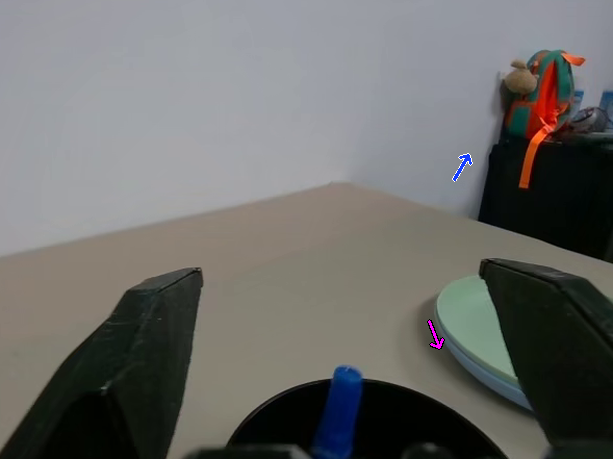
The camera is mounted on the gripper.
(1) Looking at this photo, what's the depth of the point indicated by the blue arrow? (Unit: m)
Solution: 1.089 m
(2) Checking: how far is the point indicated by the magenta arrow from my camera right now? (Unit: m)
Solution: 0.350 m
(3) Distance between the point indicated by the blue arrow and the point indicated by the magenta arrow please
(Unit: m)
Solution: 0.857 m
